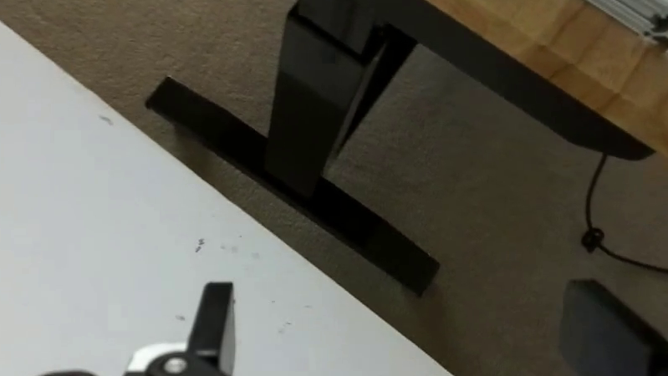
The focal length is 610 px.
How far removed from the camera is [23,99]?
31.7 centimetres

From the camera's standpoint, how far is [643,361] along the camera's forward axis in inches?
5.08

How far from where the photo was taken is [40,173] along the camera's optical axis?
30.6 cm

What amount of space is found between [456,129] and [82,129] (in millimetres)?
1142

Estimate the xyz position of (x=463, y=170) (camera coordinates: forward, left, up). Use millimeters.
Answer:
(1355, -277, 37)

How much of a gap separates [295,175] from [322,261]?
22.9 centimetres

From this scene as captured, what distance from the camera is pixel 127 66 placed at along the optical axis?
1304 mm

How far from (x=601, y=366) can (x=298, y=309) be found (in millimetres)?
184

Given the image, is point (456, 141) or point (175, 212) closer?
point (175, 212)

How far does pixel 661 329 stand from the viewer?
131.9cm

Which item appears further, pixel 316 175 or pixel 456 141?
pixel 456 141

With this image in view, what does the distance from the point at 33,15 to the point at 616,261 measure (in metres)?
1.364

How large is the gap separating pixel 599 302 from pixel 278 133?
82.5 cm

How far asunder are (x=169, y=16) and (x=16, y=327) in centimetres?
118.5

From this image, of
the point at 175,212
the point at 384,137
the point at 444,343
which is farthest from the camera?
the point at 384,137

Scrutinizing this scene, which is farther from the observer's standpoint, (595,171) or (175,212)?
(595,171)

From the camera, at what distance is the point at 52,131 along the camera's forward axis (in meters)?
0.314

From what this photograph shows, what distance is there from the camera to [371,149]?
1.334 m

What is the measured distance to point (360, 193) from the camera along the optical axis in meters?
1.298

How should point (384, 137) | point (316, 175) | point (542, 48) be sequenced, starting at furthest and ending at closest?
1. point (384, 137)
2. point (316, 175)
3. point (542, 48)

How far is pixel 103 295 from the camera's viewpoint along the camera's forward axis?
0.960ft

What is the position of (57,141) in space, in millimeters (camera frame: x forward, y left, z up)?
(313, 145, 24)

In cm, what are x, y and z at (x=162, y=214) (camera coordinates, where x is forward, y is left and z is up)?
(31.1, 8.9, -1.4)
